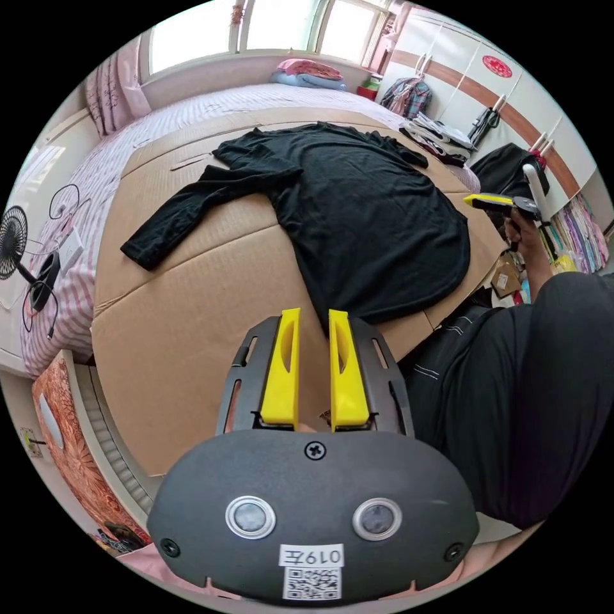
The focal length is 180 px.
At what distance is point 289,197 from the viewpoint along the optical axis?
0.898 ft

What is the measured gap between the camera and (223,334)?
20.6 centimetres

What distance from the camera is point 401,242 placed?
0.284 metres

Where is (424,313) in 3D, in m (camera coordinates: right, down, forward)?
(0.192, 0.003, 0.263)

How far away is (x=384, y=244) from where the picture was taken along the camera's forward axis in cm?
27.5

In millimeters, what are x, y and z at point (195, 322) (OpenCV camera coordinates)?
(-145, 13, 203)

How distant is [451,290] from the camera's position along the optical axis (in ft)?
0.915

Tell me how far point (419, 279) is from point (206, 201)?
38.7 cm

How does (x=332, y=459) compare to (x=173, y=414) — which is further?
(x=173, y=414)

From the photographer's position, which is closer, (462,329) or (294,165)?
(462,329)

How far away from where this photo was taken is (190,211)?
0.237 metres

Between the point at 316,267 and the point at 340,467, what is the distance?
0.760ft

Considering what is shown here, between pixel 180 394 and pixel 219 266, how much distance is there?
0.177m

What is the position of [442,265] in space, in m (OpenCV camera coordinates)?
(0.263, -0.092, 0.289)

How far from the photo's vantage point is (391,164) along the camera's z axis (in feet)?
1.237

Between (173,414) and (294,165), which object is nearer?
(173,414)

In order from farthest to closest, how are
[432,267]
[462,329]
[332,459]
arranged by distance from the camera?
1. [432,267]
2. [462,329]
3. [332,459]

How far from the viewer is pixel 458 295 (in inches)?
11.30

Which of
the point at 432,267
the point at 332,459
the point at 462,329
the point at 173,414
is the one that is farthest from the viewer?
the point at 432,267

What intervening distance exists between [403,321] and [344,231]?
169 millimetres

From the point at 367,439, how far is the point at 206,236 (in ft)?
0.993

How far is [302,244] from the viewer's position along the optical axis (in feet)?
0.824

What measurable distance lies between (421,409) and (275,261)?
30.4cm
